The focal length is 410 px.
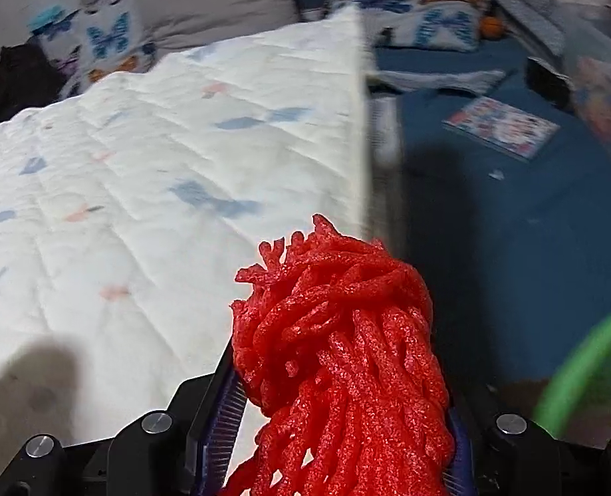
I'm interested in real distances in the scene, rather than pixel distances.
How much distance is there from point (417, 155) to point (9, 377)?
0.746m

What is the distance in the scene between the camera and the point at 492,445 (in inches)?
2.69

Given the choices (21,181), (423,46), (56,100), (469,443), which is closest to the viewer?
(469,443)

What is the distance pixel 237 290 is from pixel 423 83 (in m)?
0.920

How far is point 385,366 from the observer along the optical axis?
88mm

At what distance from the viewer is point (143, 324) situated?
0.220 m

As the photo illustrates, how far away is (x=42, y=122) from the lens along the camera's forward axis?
513mm

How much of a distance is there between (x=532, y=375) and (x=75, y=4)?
2.221 metres

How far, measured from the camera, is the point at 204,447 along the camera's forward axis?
0.071 metres

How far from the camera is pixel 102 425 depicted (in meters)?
0.179

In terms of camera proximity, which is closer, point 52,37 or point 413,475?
point 413,475

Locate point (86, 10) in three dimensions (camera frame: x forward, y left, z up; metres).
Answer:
(1.339, 0.946, 0.985)

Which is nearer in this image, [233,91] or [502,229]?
[233,91]

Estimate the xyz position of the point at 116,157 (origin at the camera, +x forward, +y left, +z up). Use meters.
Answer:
(0.365, 0.187, 0.087)

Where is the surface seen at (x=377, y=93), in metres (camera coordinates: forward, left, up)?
(0.969, -0.179, 0.388)

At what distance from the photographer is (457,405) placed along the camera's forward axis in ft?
0.263

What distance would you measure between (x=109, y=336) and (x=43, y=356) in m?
0.054

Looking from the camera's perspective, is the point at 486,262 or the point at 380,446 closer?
the point at 380,446

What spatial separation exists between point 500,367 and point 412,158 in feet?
1.474

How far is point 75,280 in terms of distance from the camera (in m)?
0.257

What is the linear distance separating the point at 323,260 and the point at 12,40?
2.441 m

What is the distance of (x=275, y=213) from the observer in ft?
0.847

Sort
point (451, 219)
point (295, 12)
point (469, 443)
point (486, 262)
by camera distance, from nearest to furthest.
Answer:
point (469, 443), point (486, 262), point (451, 219), point (295, 12)
